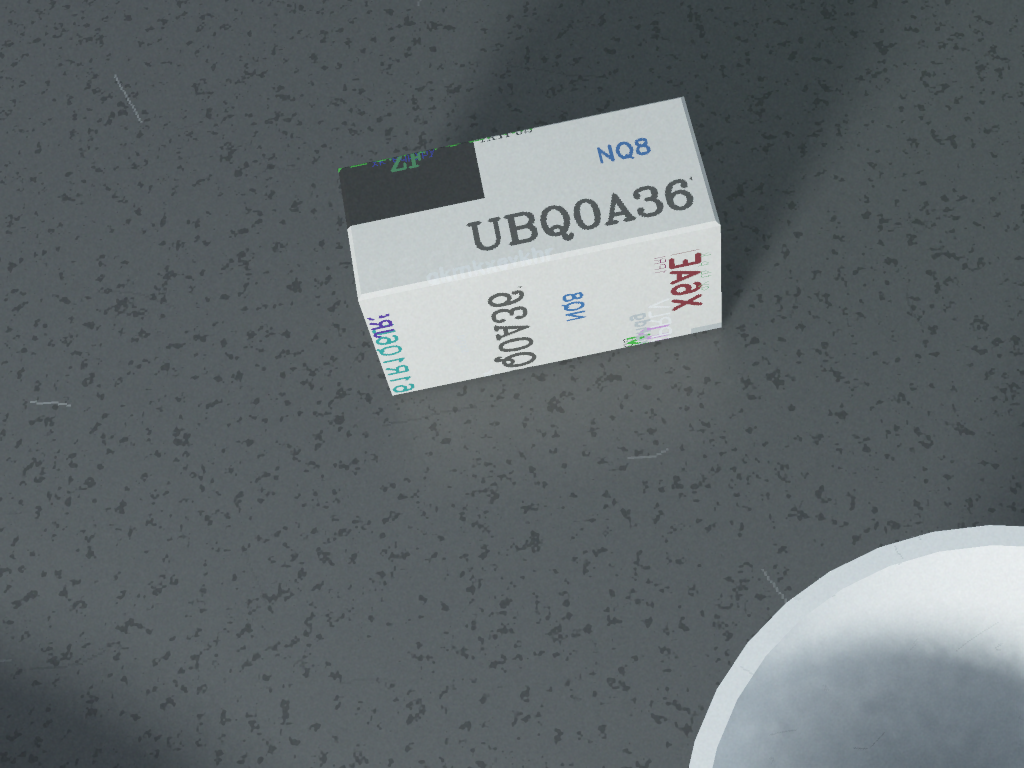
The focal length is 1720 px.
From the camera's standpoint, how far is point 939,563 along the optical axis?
237mm

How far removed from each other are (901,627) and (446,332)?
12.5 cm

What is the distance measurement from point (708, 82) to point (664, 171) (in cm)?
6.7

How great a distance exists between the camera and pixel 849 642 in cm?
24.7

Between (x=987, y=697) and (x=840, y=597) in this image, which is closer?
(x=840, y=597)

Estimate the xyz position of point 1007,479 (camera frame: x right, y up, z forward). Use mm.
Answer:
(97, -19, 337)

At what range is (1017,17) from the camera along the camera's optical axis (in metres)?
0.390

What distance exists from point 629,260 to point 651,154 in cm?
2.2

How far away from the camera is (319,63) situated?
1.334 ft

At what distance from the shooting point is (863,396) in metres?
0.349

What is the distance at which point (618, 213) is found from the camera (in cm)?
32.9

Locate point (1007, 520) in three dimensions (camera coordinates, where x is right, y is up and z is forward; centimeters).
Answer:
(9.6, -2.6, 33.3)

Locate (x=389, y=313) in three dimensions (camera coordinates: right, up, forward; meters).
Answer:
(-0.024, 0.014, 0.333)

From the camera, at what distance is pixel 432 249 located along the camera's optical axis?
1.082 ft

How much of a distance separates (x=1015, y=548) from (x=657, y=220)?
115mm

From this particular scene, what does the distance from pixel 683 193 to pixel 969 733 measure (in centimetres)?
11.4

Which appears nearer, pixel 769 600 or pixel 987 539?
pixel 987 539

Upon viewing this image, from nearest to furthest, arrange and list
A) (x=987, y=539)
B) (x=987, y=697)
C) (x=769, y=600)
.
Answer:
(x=987, y=539) < (x=987, y=697) < (x=769, y=600)

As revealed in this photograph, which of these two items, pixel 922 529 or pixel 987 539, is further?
pixel 922 529

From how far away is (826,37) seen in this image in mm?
394

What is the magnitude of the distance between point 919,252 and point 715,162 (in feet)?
0.161

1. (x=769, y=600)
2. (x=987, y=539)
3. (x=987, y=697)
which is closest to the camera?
(x=987, y=539)

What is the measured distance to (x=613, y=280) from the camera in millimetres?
336
